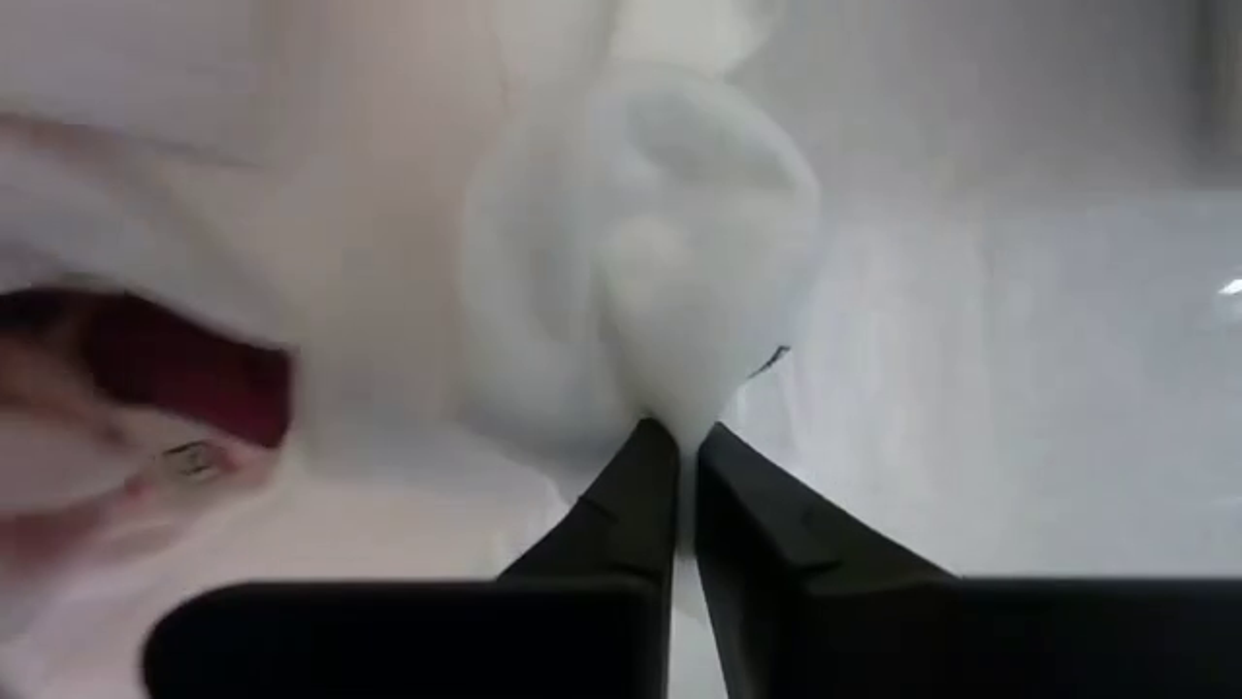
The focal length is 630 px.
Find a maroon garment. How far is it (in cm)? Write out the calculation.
Position in the image: (165, 366)
Edge pixels: (174, 411), (205, 330)
Apparent span = √((205 - 174)² + (411 - 330)²) = 87 px
True span ≈ 2.0 cm
Depth = focal length × true span / apparent span = 630 × 2.0 / 87 = 14.5 cm
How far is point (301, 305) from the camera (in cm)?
15.6
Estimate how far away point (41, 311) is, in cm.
13.4
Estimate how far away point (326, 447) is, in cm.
16.5
